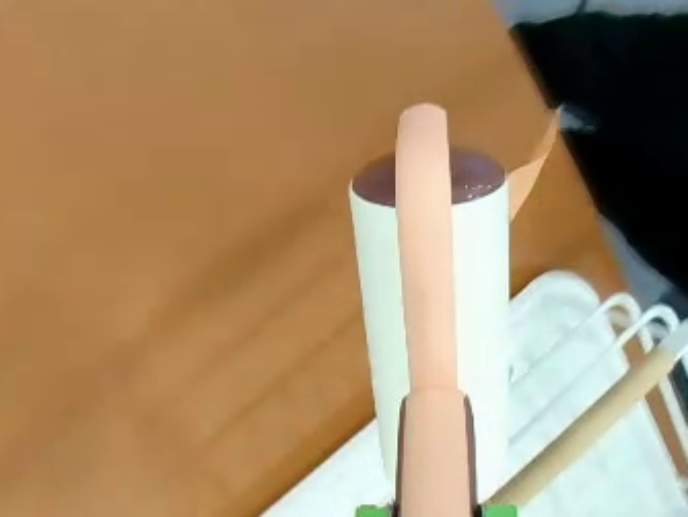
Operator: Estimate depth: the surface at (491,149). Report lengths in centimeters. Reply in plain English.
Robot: The depth is 42.5 cm.
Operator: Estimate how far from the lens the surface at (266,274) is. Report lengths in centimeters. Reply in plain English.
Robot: Depth: 39.3 cm.
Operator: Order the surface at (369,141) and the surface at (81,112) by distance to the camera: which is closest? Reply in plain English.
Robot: The surface at (81,112) is nearer the lens.
